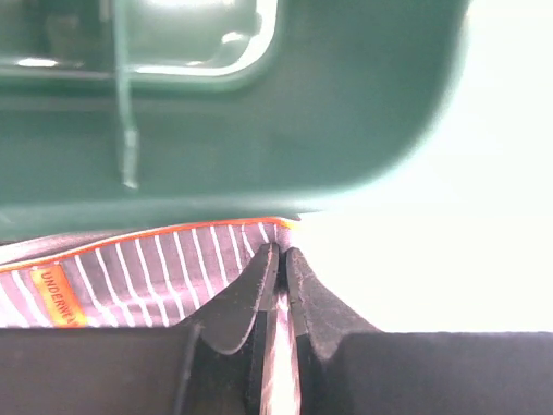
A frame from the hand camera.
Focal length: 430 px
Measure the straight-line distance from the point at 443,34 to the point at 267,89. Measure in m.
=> Approximately 0.067 m.
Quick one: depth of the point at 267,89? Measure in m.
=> 0.143 m.
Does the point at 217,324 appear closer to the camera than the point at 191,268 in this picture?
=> Yes.
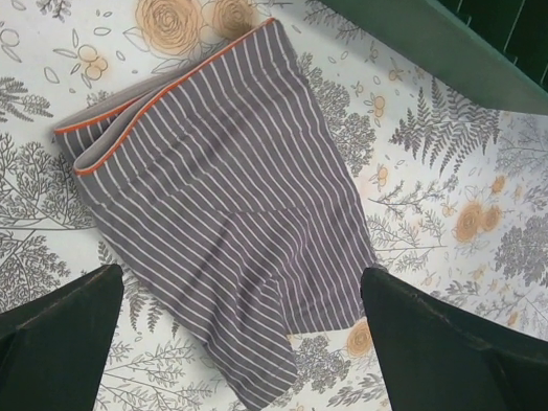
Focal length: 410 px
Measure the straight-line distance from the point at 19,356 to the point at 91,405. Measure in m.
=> Approximately 0.048 m.
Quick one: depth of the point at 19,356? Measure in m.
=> 0.078 m.
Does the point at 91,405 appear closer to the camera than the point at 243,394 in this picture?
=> Yes.
